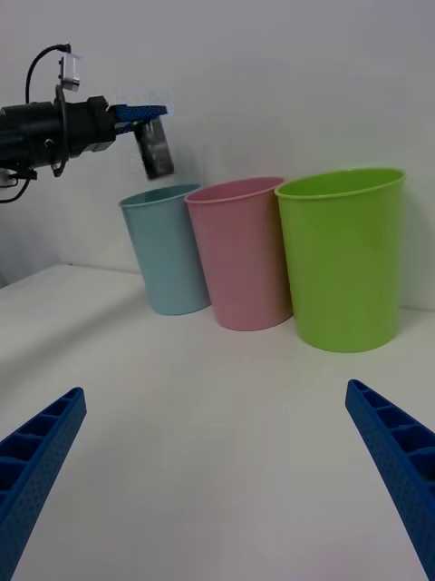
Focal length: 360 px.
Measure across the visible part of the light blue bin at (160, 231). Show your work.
Physical span ≈ 24.0 cm
Opposite edges: (158, 189), (171, 314)
Span in pixels = sqrt((171 - 158)^2 + (314 - 189)^2) = 126 px
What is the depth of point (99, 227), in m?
0.920
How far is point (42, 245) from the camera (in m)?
1.134
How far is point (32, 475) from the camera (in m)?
0.098
